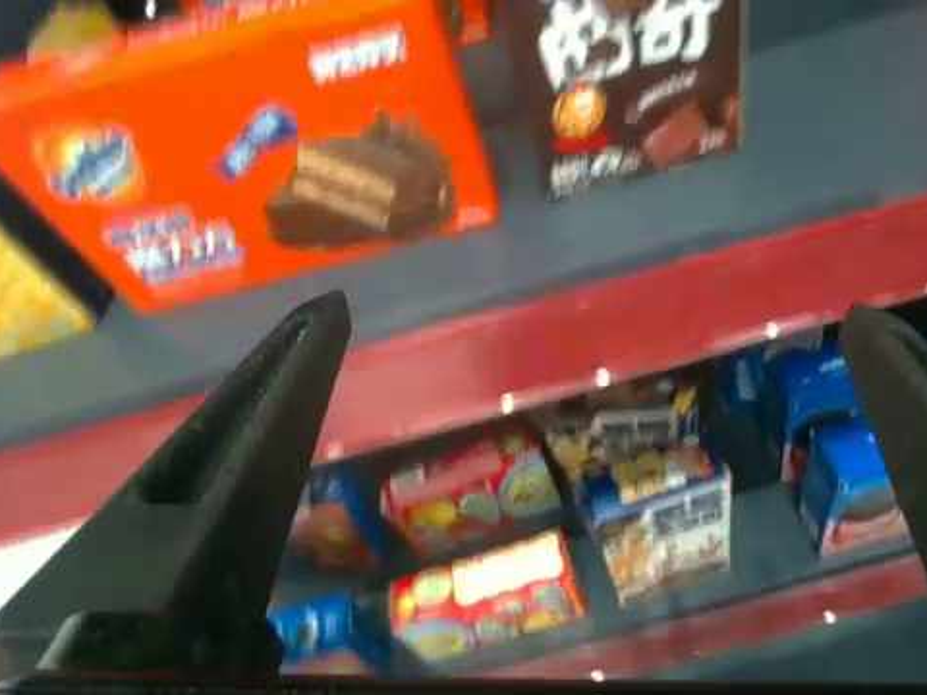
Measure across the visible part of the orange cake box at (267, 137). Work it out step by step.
Actual size ~ 17.5 cm
Edges: (30, 200), (461, 86)
Size in the image = sqrt((461 - 30)**2 + (200 - 86)**2) = 446 px
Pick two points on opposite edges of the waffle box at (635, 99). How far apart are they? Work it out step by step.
Actual size ~ 9.4 cm
Edges: (520, 99), (740, 99)
Size in the image = 740 - 520 = 220 px
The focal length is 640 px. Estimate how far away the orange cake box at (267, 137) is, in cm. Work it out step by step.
Distance from the camera = focal length * actual size / size in the image = 640 * 17.5 / 446 = 25.1 cm
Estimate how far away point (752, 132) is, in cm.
29.4
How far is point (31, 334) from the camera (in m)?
0.294
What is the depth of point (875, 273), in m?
0.256
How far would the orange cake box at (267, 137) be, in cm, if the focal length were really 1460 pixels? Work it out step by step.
Distance from the camera = focal length * actual size / size in the image = 1460 * 17.5 / 446 = 57.3 cm
